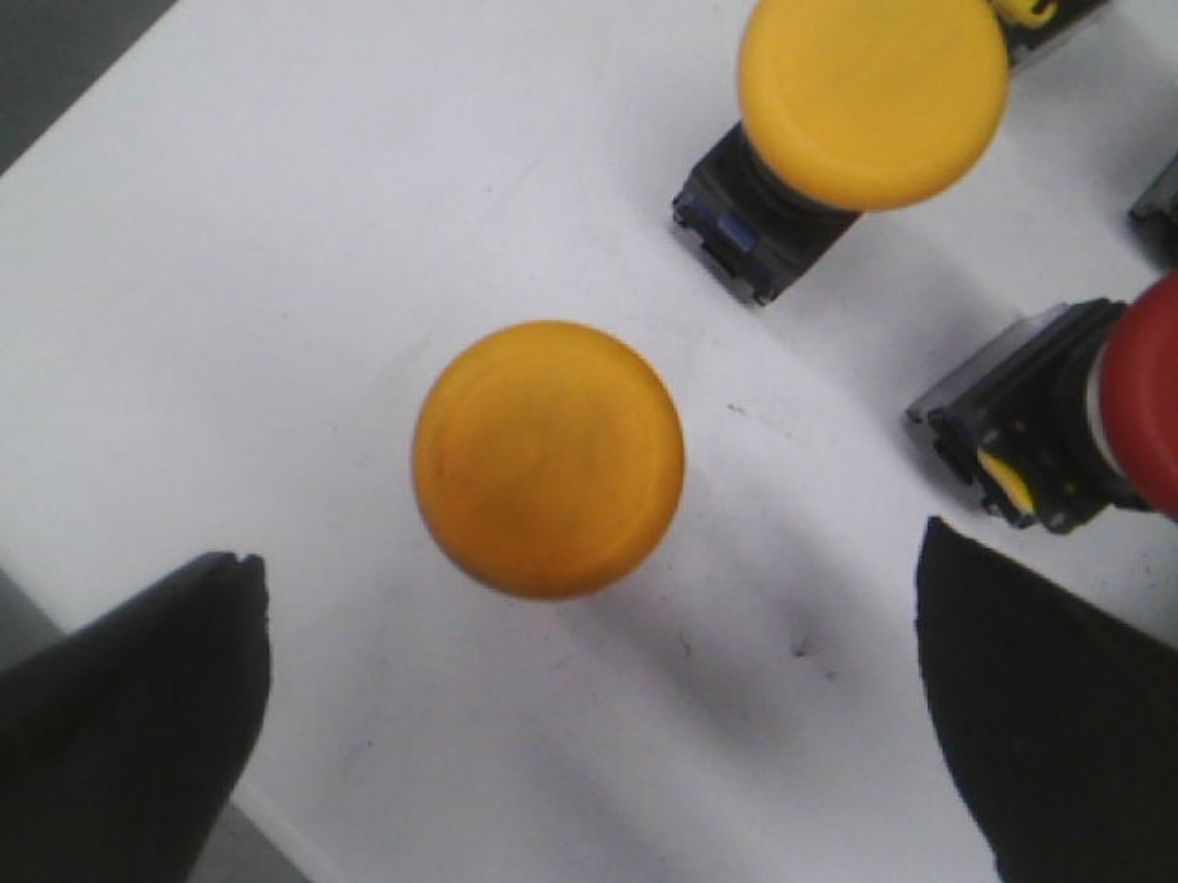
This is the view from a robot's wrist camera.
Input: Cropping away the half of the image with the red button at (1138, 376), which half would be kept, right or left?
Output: Left.
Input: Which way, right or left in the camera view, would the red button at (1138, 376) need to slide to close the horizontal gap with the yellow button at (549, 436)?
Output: Left.
